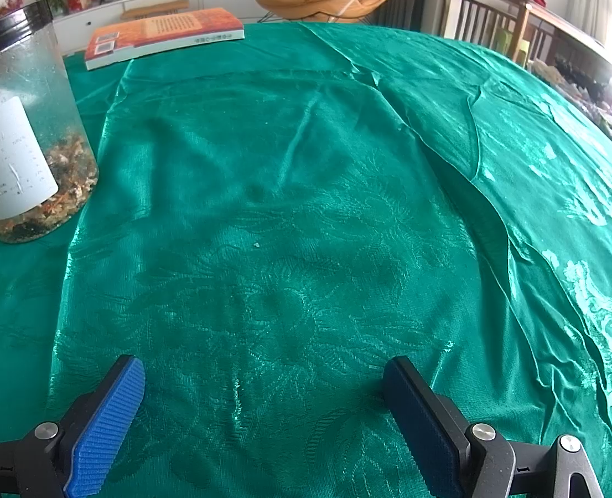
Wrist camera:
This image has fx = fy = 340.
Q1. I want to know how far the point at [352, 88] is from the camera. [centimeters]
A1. 29.2 cm

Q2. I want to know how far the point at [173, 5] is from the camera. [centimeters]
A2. 203.4 cm

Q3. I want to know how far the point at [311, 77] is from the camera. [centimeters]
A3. 30.6 cm

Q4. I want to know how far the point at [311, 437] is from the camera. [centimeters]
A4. 10.7 cm

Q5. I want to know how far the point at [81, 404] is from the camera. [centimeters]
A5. 7.2 cm

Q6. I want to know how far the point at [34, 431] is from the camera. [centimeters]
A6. 5.4 cm

